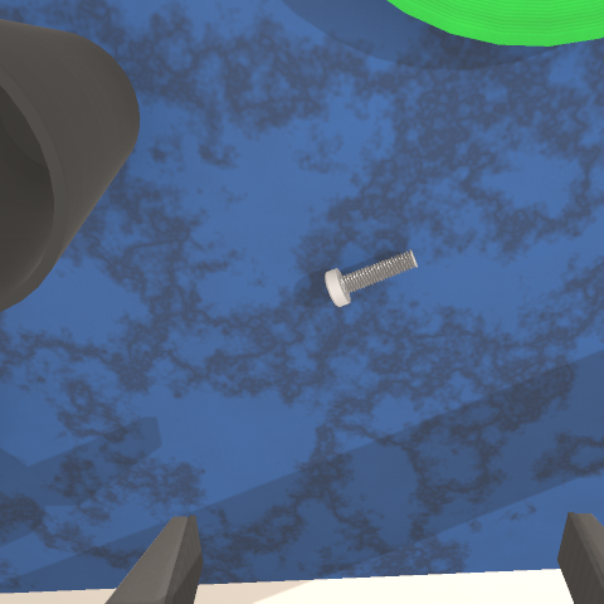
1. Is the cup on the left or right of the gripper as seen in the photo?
Left.
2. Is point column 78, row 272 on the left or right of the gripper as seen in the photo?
Left.
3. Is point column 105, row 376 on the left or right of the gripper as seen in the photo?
Left.
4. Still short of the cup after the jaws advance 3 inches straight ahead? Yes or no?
Yes.
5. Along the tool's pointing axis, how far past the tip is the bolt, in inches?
Around 4.6 inches.
